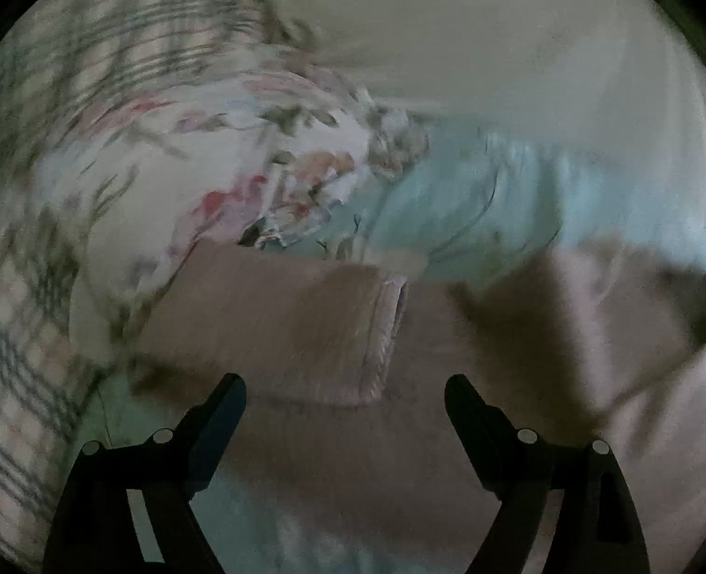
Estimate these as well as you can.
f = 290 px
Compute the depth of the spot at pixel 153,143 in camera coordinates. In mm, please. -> 175
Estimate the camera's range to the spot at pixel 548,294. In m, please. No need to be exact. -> 0.13
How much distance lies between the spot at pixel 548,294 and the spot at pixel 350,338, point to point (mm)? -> 108
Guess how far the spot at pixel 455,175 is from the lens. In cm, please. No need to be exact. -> 27
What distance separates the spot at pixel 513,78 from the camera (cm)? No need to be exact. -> 24
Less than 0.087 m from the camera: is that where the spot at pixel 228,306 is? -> No.
